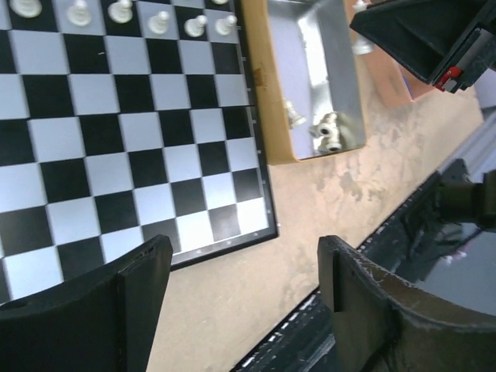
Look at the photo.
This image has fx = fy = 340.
Tell me whether the jaws would still fall short of the white pawn at <195, 25> once pushed 140 mm along their axis.
(a) No
(b) Yes
b
To get my fingers lined up with the white pawn at <195, 25>, which way and how far do I move sideways?
(a) right by 58 mm
(b) left by 58 mm
b
Give the distance from the end effector fingertips to the board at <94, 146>.
(a) 186 mm
(b) 541 mm
(c) 317 mm
(d) 109 mm
a
